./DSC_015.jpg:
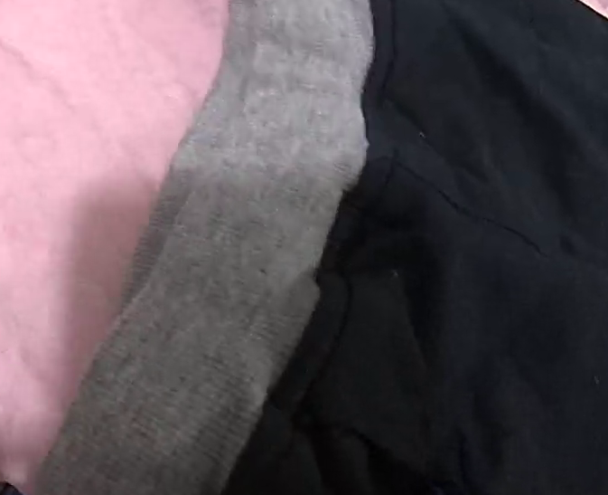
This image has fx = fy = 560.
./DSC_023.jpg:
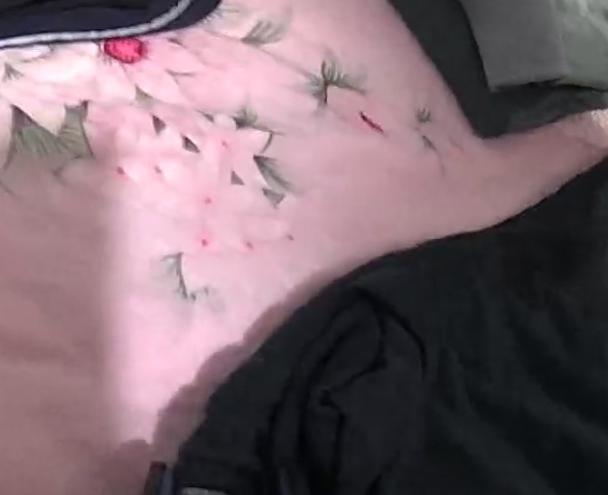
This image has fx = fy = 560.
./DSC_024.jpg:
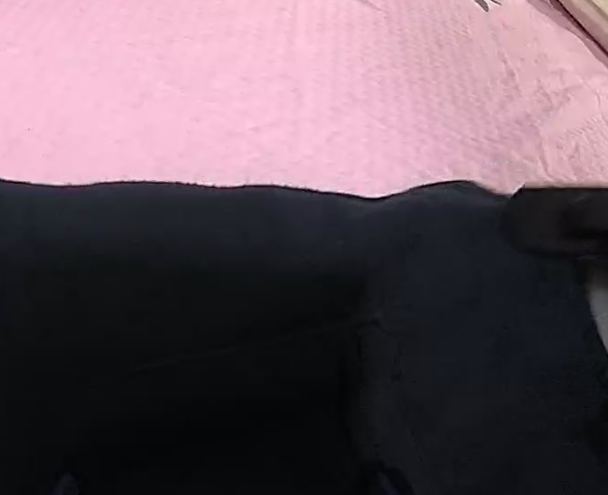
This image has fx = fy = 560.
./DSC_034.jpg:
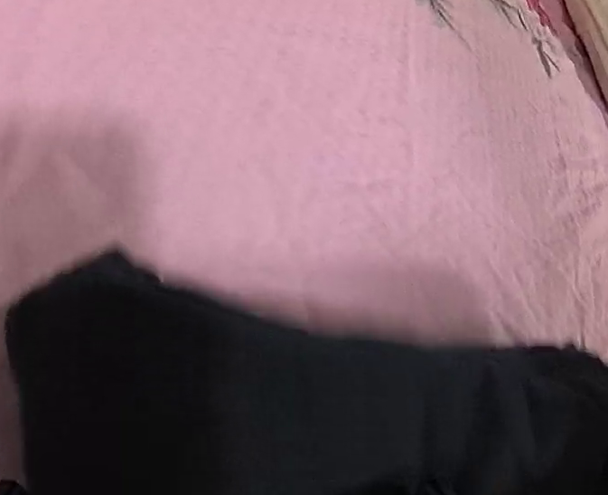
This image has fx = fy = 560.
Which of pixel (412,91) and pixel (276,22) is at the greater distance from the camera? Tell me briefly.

Pixel (412,91), by depth.

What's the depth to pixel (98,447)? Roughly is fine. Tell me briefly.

10 cm.

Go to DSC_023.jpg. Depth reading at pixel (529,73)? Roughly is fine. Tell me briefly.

20 cm or so.

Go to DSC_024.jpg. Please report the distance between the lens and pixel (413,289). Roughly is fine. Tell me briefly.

15 cm or so.

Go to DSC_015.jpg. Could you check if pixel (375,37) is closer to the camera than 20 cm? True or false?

True.

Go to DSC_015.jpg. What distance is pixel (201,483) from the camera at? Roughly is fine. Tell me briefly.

About 10 cm.

